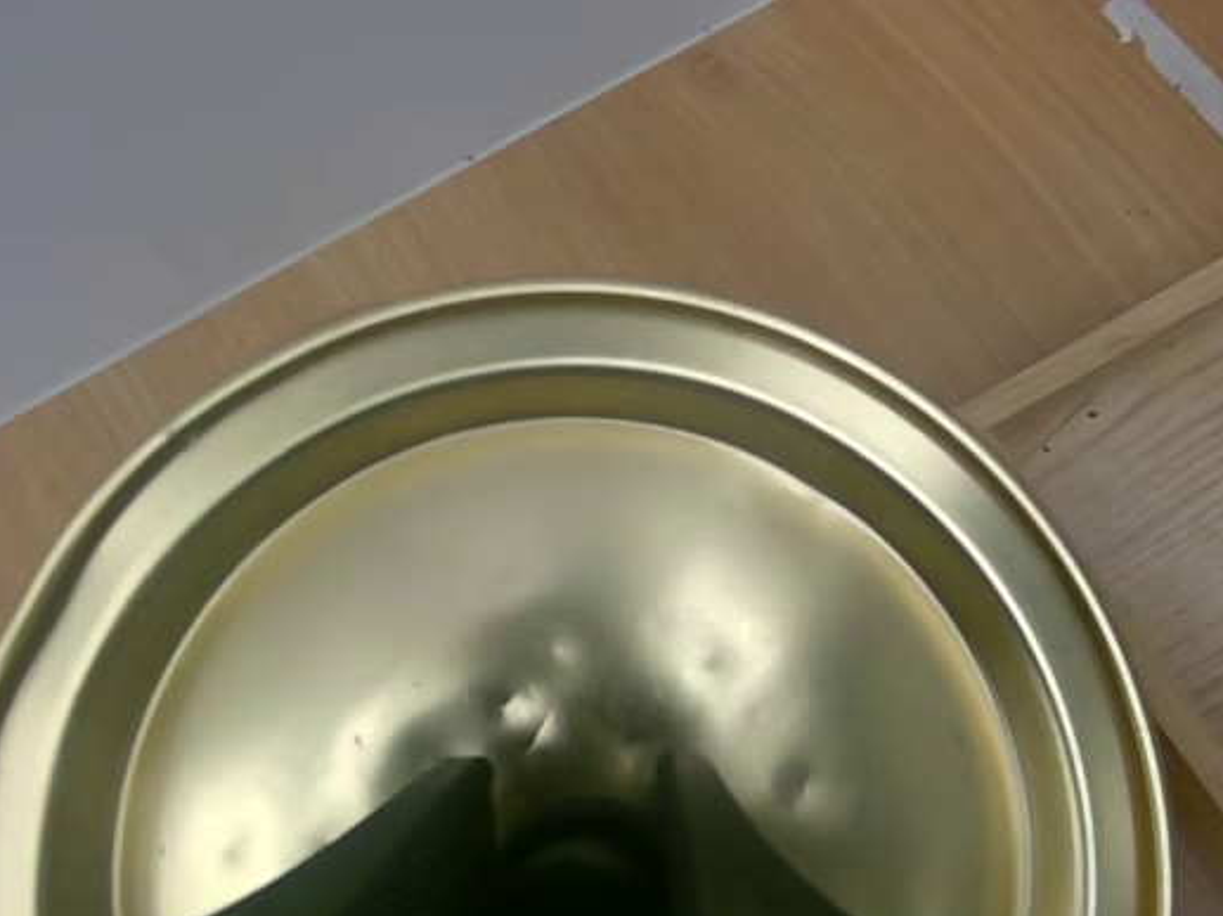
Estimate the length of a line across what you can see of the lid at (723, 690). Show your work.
True size ≈ 16.8 cm
Edges: (15, 623), (1145, 730)
Apparent size = √((1145 − 15)² + (730 − 623)²) = 1135 px
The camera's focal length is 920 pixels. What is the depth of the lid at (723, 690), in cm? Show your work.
Depth = focal length × true size / apparent size = 920 × 16.8 / 1135 = 13.6 cm
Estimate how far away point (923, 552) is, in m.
0.14
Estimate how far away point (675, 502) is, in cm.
14.5
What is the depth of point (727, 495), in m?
0.14
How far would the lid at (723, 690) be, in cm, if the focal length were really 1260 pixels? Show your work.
Depth = focal length × true size / apparent size = 1260 × 16.8 / 1135 = 18.7 cm
